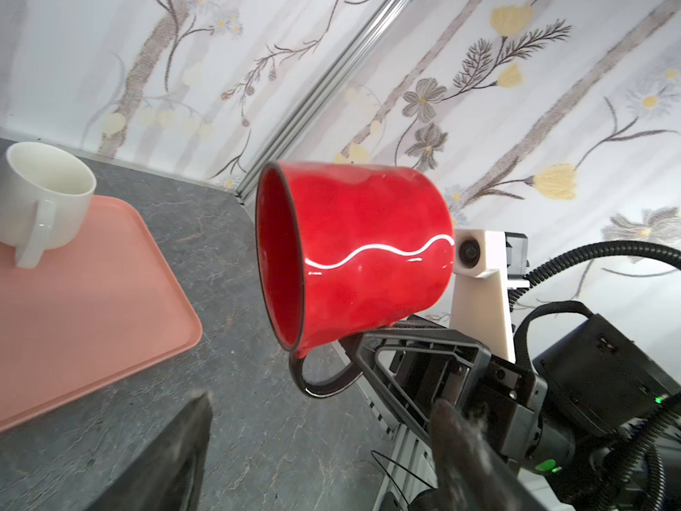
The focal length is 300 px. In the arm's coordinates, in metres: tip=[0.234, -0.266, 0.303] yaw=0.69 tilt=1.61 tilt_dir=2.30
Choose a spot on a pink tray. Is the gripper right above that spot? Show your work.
Pink tray: pixel (1, 340)
Spot straight below the gripper: below the picture
Error right in the picture ≈ -0.139 m
Error up in the picture ≈ 0.160 m
Picture right, in the arm's axes = (cos(yaw), sin(yaw)) = (cos(0.69), sin(0.69)) = (0.771, 0.637)
Picture up, in the arm's axes = (-sin(yaw), cos(yaw)) = (-0.637, 0.771)
Move = error right × picture right + error up × picture up = -0.139 × (0.771, 0.637) + 0.160 × (-0.637, 0.771) = (-0.209, 0.035) m
Target = tip + move = (0.234, -0.266) + (-0.209, 0.035) = (0.025, -0.231) m
Length of the move = √((-0.209)² + 0.035²) = 0.212 m
Lined up (within 0.02 m)? 0.212 ≥ 0.02, so no
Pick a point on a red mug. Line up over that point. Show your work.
Red mug: pixel (353, 226)
Spot straight below the gripper: below the picture
Error right in the picture ≈ -0.016 m
Error up in the picture ≈ 0.052 m
Picture right, in the arm's axes = (cos(yaw), sin(yaw)) = (cos(0.69), sin(0.69)) = (0.771, 0.637)
Picture up, in the arm's axes = (-sin(yaw), cos(yaw)) = (-0.637, 0.771)
Move = error right × picture right + error up × picture up = -0.016 × (0.771, 0.637) + 0.052 × (-0.637, 0.771) = (-0.045, 0.030) m
Target = tip + move = (0.234, -0.266) + (-0.045, 0.030) = (0.189, -0.236) m
Length of the move = √((-0.045)² + 0.030²) = 0.054 m
Lined up before the move (within 0.02 m)? 0.054 ≥ 0.02, so no
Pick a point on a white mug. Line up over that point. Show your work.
White mug: pixel (48, 200)
Spot straight below the gripper: below the picture
Error right in the picture ≈ -0.202 m
Error up in the picture ≈ 0.245 m
Picture right, in the arm's axes = (cos(yaw), sin(yaw)) = (cos(0.69), sin(0.69)) = (0.771, 0.637)
Picture up, in the arm's axes = (-sin(yaw), cos(yaw)) = (-0.637, 0.771)
Move = error right × picture right + error up × picture up = -0.202 × (0.771, 0.637) + 0.245 × (-0.637, 0.771) = (-0.312, 0.060) m
Target = tip + move = (0.234, -0.266) + (-0.312, 0.060) = (-0.078, -0.206) m
Length of the move = √((-0.312)² + 0.060²) = 0.318 m
Lined up before the move (within 0.02 m)? 0.318 ≥ 0.02, so no
